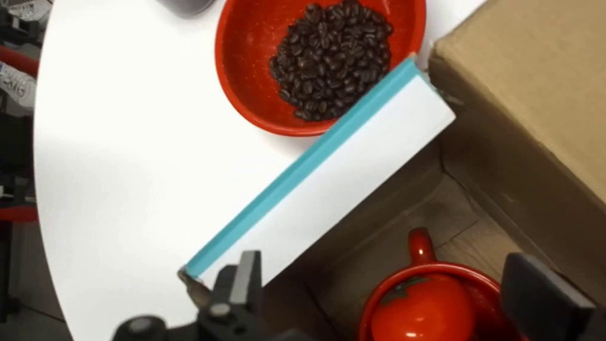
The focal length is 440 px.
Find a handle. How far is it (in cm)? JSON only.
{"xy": [420, 244], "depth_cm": 26.3}
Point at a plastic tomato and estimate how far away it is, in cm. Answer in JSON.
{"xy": [422, 322], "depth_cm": 22.9}
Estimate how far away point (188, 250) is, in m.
0.401
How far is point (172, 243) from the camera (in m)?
0.408
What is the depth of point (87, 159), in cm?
45.8
